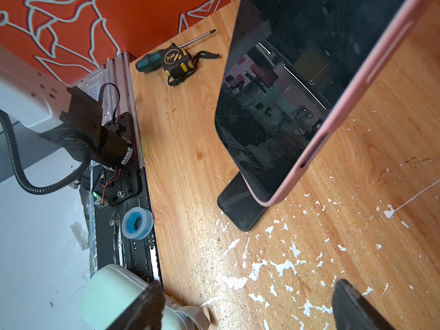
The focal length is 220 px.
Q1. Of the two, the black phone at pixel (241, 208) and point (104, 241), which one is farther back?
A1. point (104, 241)

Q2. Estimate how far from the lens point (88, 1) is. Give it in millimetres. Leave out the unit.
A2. 542

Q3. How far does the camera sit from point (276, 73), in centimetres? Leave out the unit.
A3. 9.6

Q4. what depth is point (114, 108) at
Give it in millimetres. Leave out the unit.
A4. 550

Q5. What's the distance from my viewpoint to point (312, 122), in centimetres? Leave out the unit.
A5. 8.0

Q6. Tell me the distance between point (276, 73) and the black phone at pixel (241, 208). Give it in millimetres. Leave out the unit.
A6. 263

